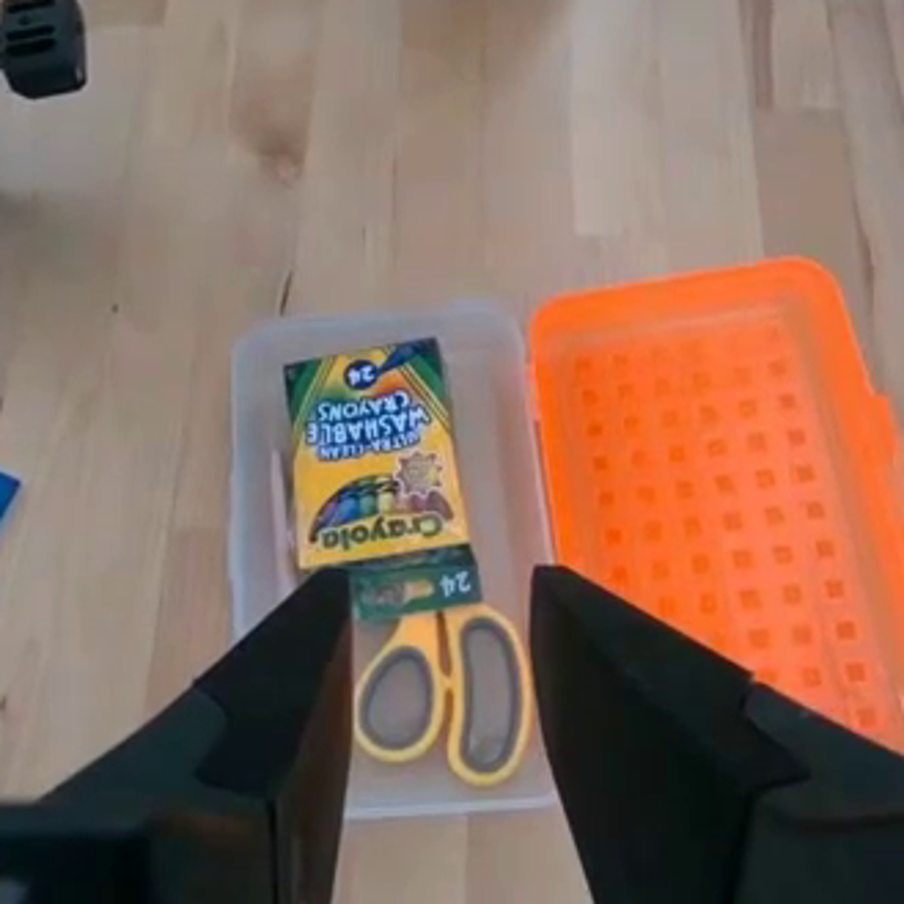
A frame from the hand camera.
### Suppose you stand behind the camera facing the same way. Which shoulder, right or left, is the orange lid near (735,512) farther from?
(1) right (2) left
(2)

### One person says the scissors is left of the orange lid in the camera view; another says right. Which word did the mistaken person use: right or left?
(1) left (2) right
(2)

